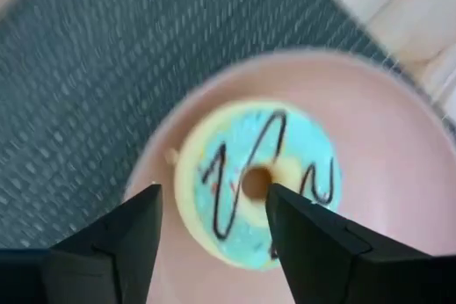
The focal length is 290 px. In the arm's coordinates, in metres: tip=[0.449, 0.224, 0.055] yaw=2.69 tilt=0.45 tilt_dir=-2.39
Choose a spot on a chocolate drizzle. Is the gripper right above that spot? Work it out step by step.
Chocolate drizzle: pixel (279, 114)
Where the gripper would land: (208, 194)
Offset right in the picture ≈ 0.033 m
Offset up in the picture ≈ 0.036 m
Picture right, in the arm's axes = (cos(yaw), sin(yaw)) = (cos(2.69), sin(2.69)) = (-0.900, 0.436)
Picture up, in the arm's axes = (-sin(yaw), cos(yaw)) = (-0.436, -0.900)
Move = offset right × picture right + offset up × picture up = 0.033 × (-0.900, 0.436) + 0.036 × (-0.436, -0.900) = (-0.045, -0.018) m
New position = tip + move = (0.449, 0.224) + (-0.045, -0.018) = (0.404, 0.206) m
Length of the move = √((-0.045)² + (-0.018)²) = 0.048 m
Lined up (within 0.02 m)? 0.048 ≥ 0.02, so no
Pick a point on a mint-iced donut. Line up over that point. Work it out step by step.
Mint-iced donut: pixel (256, 145)
Where the gripper would land: (208, 194)
Offset right in the picture ≈ 0.021 m
Offset up in the picture ≈ 0.023 m
Picture right, in the arm's axes = (cos(yaw), sin(yaw)) = (cos(2.69), sin(2.69)) = (-0.900, 0.436)
Picture up, in the arm's axes = (-sin(yaw), cos(yaw)) = (-0.436, -0.900)
Move = offset right × picture right + offset up × picture up = 0.021 × (-0.900, 0.436) + 0.023 × (-0.436, -0.900) = (-0.029, -0.012) m
New position = tip + move = (0.449, 0.224) + (-0.029, -0.012) = (0.420, 0.212) m
Length of the move = √((-0.029)² + (-0.012)²) = 0.031 m
Lined up before the move (within 0.02 m)? 0.031 ≥ 0.02, so no
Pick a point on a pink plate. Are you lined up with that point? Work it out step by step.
Pink plate: pixel (406, 191)
Where the gripper would land: (208, 194)
Offset right in the picture ≈ 0.127 m
Offset up in the picture ≈ -0.002 m
Picture right, in the arm's axes = (cos(yaw), sin(yaw)) = (cos(2.69), sin(2.69)) = (-0.900, 0.436)
Picture up, in the arm's axes = (-sin(yaw), cos(yaw)) = (-0.436, -0.900)
Move = offset right × picture right + offset up × picture up = 0.127 × (-0.900, 0.436) + (-0.002) × (-0.436, -0.900) = (-0.113, 0.057) m
New position = tip + move = (0.449, 0.224) + (-0.113, 0.057) = (0.336, 0.281) m
Length of the move = √((-0.113)² + 0.057²) = 0.127 m
Lined up (within 0.02 m)? 0.127 ≥ 0.02, so no
